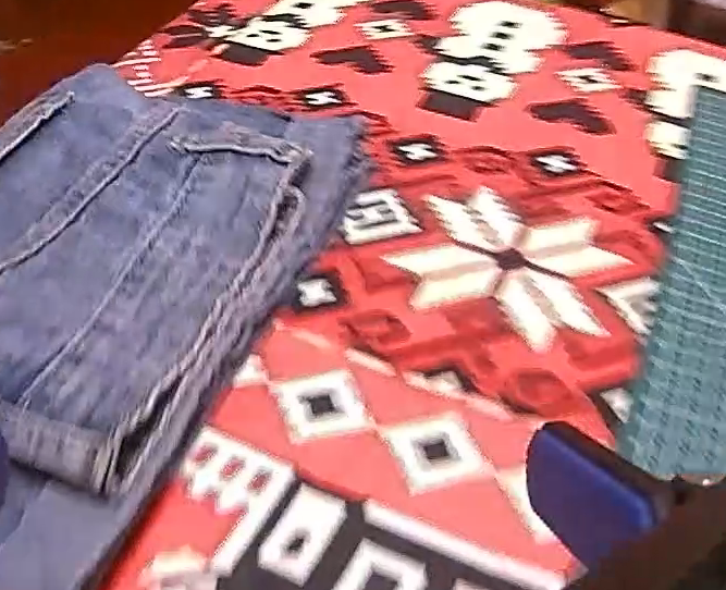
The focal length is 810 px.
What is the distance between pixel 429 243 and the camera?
1.151ft

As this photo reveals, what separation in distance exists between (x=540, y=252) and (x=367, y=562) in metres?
0.162

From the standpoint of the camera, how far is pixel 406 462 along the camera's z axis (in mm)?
274

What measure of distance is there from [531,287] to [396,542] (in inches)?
5.06

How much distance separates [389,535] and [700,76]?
0.353 m

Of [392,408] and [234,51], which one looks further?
[234,51]

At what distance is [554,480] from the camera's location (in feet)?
0.394

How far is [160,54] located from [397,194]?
194 millimetres

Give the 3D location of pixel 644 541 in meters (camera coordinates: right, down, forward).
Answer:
(0.030, 0.026, 0.078)

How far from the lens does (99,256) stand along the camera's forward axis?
11.86 inches

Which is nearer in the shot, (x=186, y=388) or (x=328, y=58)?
(x=186, y=388)

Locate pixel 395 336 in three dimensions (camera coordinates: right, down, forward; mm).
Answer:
(13, 16, 314)

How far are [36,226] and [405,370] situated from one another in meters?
0.158

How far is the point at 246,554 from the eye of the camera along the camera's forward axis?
0.249m

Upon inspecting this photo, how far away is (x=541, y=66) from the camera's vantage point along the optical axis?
45.7 cm

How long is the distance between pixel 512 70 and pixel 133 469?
12.75 inches

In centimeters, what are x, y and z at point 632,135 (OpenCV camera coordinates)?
(14.6, -8.2, 41.0)

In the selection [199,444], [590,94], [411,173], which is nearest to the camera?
[199,444]

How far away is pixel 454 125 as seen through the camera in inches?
16.29

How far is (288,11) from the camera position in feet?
1.666

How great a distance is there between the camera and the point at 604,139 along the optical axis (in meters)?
0.407

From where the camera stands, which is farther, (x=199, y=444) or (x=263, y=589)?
(x=199, y=444)

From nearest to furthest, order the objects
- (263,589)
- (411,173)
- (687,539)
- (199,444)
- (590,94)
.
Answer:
(687,539) < (263,589) < (199,444) < (411,173) < (590,94)
